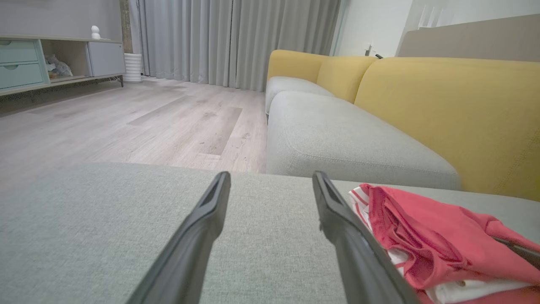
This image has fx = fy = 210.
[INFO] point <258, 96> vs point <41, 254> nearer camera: Point <41, 254>
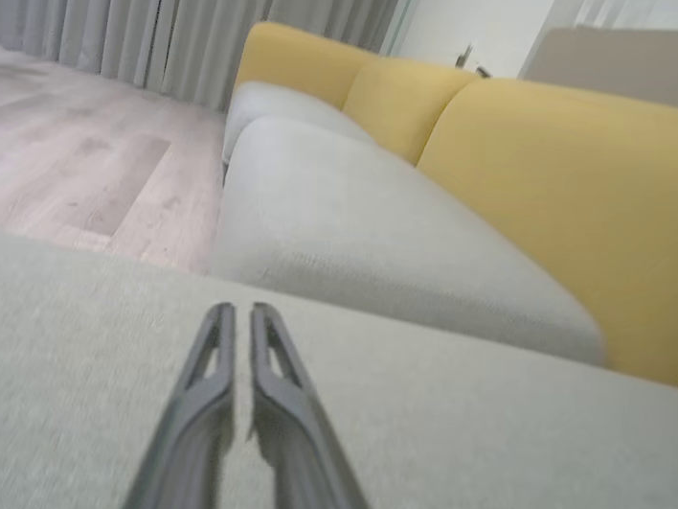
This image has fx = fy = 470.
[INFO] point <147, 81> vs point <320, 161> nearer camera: Point <320, 161>
